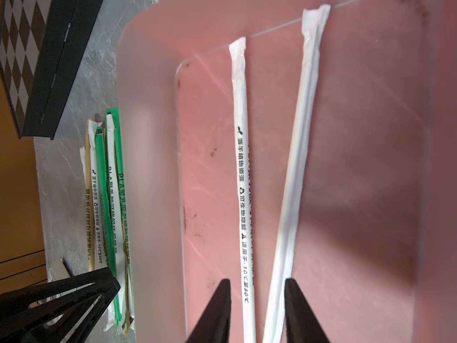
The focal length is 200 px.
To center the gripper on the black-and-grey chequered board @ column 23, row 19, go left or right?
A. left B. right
A. left
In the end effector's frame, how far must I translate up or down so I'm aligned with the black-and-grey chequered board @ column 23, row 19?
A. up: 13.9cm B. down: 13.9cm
A. up: 13.9cm
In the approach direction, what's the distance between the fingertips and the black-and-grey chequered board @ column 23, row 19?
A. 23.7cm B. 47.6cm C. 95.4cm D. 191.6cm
A. 23.7cm
